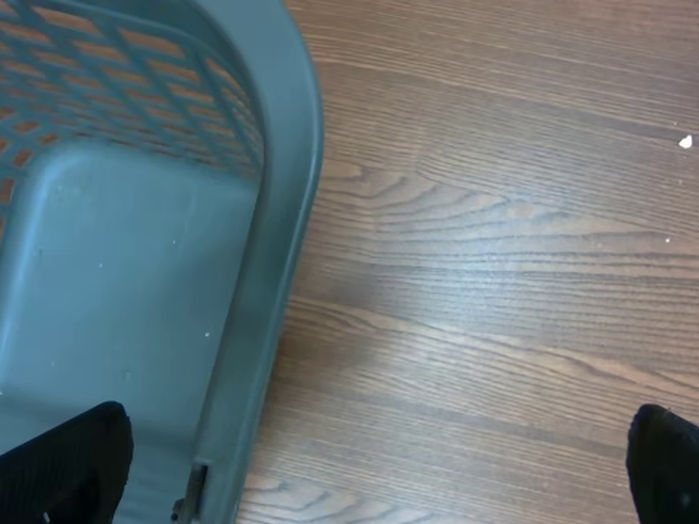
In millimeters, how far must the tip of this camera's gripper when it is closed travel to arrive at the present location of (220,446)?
59

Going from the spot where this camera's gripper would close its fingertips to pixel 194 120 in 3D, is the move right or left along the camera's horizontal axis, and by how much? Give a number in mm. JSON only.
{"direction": "left", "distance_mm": 95}

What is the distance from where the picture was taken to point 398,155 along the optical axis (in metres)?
0.417

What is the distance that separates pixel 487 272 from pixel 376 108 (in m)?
0.175

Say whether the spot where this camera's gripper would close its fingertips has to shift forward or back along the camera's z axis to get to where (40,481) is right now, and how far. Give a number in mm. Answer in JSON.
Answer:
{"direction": "back", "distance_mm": 22}

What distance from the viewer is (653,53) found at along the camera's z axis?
405mm

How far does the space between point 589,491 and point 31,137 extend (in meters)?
0.554

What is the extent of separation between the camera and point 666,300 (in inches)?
15.78

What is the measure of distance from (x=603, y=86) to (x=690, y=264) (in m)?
0.176

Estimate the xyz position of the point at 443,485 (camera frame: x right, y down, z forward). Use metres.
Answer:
(0.083, 0.196, 0.410)

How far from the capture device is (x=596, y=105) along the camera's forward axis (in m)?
0.407

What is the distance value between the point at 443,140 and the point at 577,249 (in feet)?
0.500

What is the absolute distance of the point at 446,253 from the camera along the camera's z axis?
1.354 feet

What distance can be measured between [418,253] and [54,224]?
322mm

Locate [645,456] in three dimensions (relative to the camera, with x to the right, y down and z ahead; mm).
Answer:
(53, 35, 81)

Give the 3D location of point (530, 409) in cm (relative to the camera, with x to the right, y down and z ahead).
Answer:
(16.0, 13.0, 40.6)

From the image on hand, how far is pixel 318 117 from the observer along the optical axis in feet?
0.446

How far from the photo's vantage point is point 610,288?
40.4 centimetres

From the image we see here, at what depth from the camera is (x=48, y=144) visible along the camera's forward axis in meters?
0.410

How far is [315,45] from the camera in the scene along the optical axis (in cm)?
42.3

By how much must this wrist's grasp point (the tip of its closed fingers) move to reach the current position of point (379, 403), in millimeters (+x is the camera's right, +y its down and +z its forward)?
(23, 91, 319)

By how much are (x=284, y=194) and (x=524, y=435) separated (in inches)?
14.37
